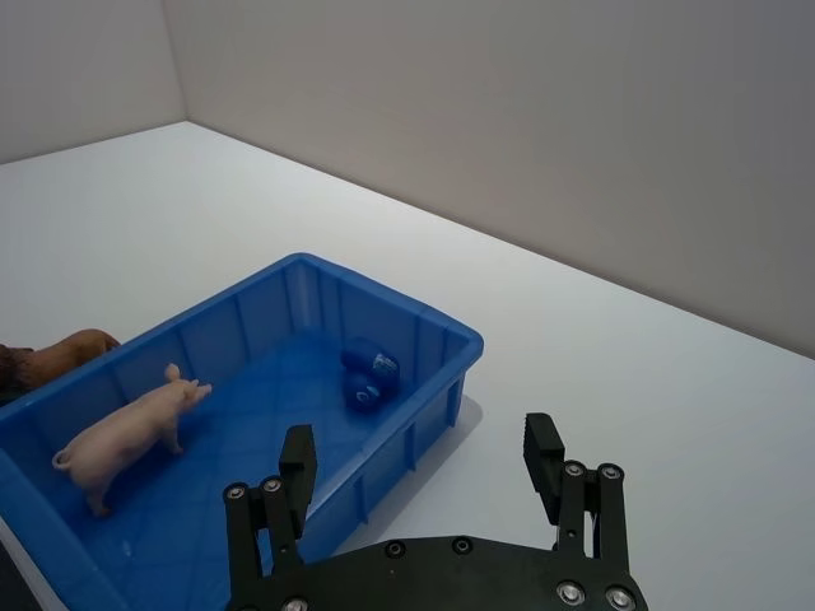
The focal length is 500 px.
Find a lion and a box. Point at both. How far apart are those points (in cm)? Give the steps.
Lion: pixel (56, 357), depth ≈ 34.7 cm
Box: pixel (439, 337), depth ≈ 34.6 cm
Gap across the image ≈ 26.7 cm
Depth gap = 34.7 - 34.6 = 0.1 cm
Distance = sqrt(gap across the image^2 + depth gap^2) = sqrt(26.7^2 + 0.1^2) = 26.7 cm
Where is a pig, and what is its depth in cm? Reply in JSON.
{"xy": [127, 433], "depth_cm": 29.4}
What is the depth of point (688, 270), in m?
0.47
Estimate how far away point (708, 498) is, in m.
0.32
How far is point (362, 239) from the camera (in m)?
0.57
